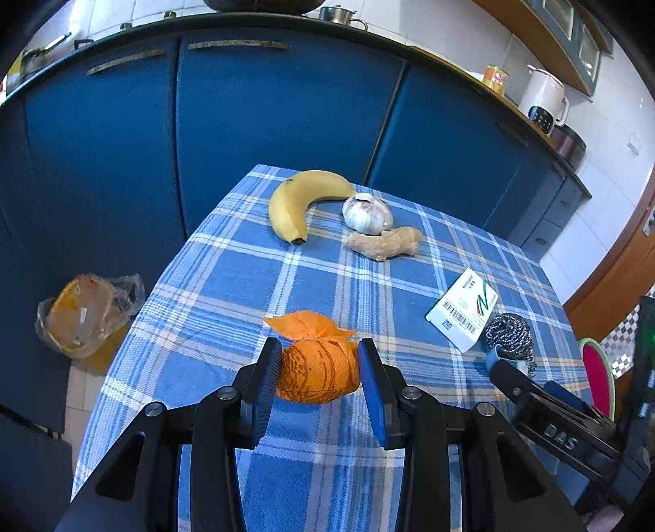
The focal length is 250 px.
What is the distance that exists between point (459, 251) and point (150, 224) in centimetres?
56.4

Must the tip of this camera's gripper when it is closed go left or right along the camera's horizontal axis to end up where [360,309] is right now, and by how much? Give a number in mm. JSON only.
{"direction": "right", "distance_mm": 31}

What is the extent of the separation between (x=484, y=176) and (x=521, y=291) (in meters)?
0.419

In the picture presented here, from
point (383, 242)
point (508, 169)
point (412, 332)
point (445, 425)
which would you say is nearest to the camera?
point (445, 425)

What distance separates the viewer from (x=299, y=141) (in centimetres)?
40.3

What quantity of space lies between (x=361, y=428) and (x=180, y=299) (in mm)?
156

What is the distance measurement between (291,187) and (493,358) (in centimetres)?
24.5

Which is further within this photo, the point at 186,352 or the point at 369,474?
the point at 186,352

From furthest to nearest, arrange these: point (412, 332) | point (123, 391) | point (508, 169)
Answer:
point (508, 169) > point (412, 332) > point (123, 391)

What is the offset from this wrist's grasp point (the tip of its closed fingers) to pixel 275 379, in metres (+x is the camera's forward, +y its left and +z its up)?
(-0.027, 0.020, -0.009)

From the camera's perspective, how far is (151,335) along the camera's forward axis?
143 millimetres

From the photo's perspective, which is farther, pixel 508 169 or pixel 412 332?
pixel 508 169

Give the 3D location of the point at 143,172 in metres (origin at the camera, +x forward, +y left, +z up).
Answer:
(0.349, 0.329, 0.199)

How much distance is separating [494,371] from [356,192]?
0.255 metres

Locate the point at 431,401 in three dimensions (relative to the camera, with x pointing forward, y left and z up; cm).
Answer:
(7.1, -3.6, -4.0)

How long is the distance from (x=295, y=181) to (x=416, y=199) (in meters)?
0.409

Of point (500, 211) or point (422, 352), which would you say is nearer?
point (422, 352)

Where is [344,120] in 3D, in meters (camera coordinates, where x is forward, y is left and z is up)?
(0.387, -0.040, 0.284)

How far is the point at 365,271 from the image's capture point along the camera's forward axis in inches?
9.09

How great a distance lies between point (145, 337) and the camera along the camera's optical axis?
0.141 meters

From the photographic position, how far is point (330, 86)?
33.3 cm

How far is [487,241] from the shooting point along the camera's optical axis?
347 mm

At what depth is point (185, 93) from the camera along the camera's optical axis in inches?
10.95

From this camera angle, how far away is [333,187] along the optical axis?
11.39 inches

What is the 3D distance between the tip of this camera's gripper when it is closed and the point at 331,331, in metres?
0.015

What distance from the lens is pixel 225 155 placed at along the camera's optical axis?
0.387m

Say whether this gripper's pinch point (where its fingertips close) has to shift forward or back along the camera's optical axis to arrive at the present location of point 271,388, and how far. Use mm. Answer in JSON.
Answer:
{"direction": "back", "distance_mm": 36}
